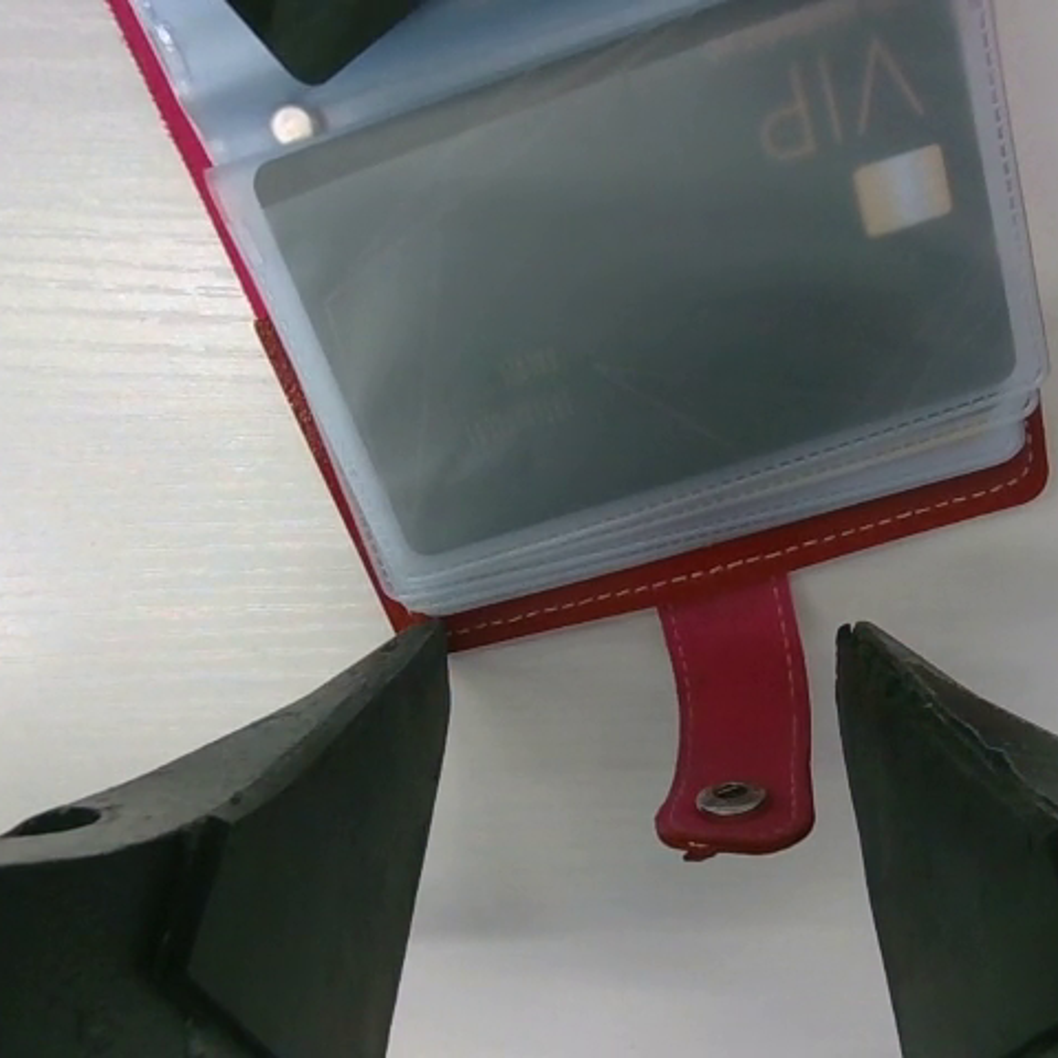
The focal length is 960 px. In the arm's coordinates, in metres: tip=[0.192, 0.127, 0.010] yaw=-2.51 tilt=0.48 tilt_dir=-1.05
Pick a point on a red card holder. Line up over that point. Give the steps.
Red card holder: at (735, 810)
Spot straight below the gripper: (638, 623)
Offset right in the image ≈ 0.010 m
Offset up in the image ≈ -0.008 m
Image right, in the arm's axes = (cos(yaw), sin(yaw)) = (cos(-2.51), sin(-2.51)) = (-0.807, -0.590)
Image up, in the arm's axes = (-sin(yaw), cos(yaw)) = (0.590, -0.807)
Move = offset right × image right + offset up × image up = 0.010 × (-0.807, -0.590) + (-0.008) × (0.590, -0.807) = (-0.013, 0.001) m
New position = tip + move = (0.192, 0.127) + (-0.013, 0.001) = (0.179, 0.128) m
Length of the move = √((-0.013)² + 0.001²) = 0.013 m
Lined up already (within 0.02 m)? 0.013 < 0.02, so yes
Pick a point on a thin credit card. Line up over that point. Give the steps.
Thin credit card: at (644, 258)
Spot straight below the gripper: (638, 623)
Offset right in the image ≈ 0.000 m
Offset up in the image ≈ 0.059 m
Image right, in the arm's axes = (cos(yaw), sin(yaw)) = (cos(-2.51), sin(-2.51)) = (-0.807, -0.590)
Image up, in the arm's axes = (-sin(yaw), cos(yaw)) = (0.590, -0.807)
Move = offset right × image right + offset up × image up = 0.000 × (-0.807, -0.590) + 0.059 × (0.590, -0.807) = (0.035, -0.048) m
New position = tip + move = (0.192, 0.127) + (0.035, -0.048) = (0.227, 0.079) m
Length of the move = √(0.035² + (-0.048)²) = 0.059 m
Lined up already (within 0.02 m)? 0.059 ≥ 0.02, so no
